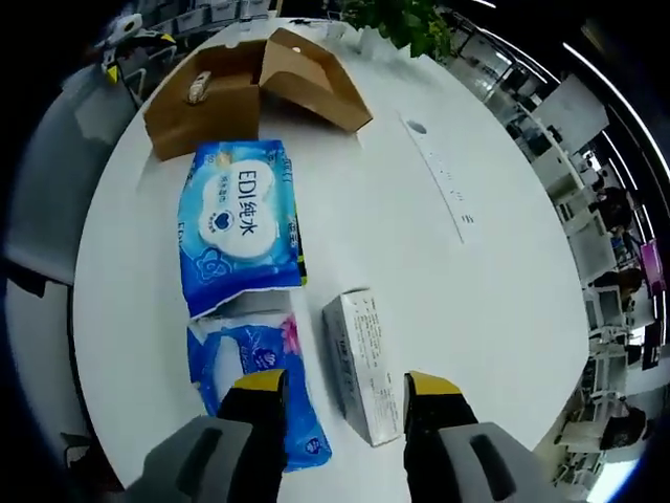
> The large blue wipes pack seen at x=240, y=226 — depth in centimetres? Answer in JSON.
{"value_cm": 17.2}
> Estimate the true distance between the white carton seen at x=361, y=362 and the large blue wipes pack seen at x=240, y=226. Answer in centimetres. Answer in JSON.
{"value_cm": 14.4}
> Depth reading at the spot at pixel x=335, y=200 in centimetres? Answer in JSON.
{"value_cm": 24.8}
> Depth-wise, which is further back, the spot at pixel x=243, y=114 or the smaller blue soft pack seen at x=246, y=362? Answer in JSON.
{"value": "spot at pixel x=243, y=114"}
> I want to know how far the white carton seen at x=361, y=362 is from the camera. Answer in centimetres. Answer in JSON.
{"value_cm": 13.9}
